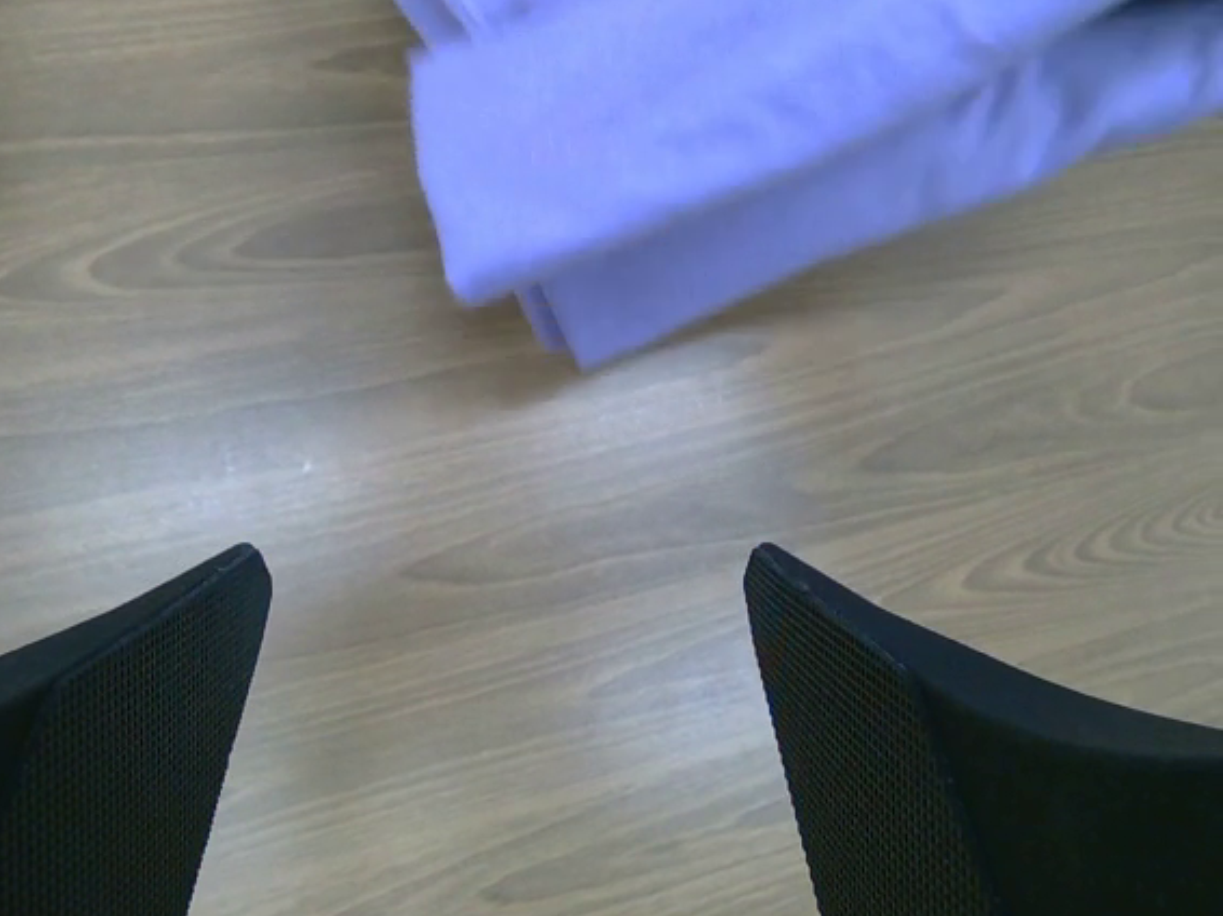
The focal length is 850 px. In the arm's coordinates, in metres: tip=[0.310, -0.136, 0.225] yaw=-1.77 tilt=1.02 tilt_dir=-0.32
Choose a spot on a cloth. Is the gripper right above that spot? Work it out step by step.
Cloth: pixel (649, 173)
Where the gripper would land: (421, 563)
Error right in the picture ~ 0.048 m
Error up in the picture ~ 0.102 m
Picture right, in the arm's axes = (cos(yaw), sin(yaw)) = (cos(-1.77), sin(-1.77)) = (-0.198, -0.980)
Picture up, in the arm's axes = (-sin(yaw), cos(yaw)) = (0.980, -0.198)
Move = error right * picture right + error up * picture up = 0.048 * (-0.198, -0.980) + 0.102 * (0.980, -0.198) = (0.090, -0.067) m
Target = tip + move = (0.310, -0.136) + (0.090, -0.067) = (0.400, -0.203) m
Distance to move = sqrt(0.090**2 + (-0.067)**2) = 0.112 m
Lined up (within 0.02 m)? 0.112 >= 0.02, so no
